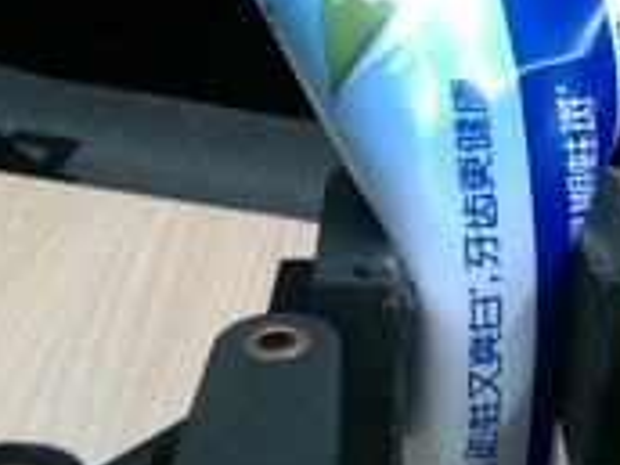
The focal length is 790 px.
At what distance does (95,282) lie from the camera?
0.407 m

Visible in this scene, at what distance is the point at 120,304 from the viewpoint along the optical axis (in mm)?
397

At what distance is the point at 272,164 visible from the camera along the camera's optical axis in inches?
55.93

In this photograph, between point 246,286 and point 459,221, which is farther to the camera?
point 246,286

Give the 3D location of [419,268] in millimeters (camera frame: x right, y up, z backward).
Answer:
(12, -4, -83)

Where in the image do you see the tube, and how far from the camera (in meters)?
(481, 73), 0.079 meters

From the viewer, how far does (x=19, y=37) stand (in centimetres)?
145.6

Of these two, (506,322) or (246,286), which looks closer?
(506,322)

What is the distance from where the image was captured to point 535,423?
3.42 inches

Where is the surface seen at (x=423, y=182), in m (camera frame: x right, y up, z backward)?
(0.012, 0.005, -0.081)

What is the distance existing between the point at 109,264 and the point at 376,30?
1.174ft

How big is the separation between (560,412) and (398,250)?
0.026m

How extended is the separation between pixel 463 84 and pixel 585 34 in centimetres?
1.4

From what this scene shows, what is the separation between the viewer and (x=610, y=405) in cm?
7.6

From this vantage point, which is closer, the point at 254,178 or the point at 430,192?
the point at 430,192

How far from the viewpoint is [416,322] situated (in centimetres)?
8.4

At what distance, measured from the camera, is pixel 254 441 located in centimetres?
6.0

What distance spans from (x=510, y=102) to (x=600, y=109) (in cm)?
1.0
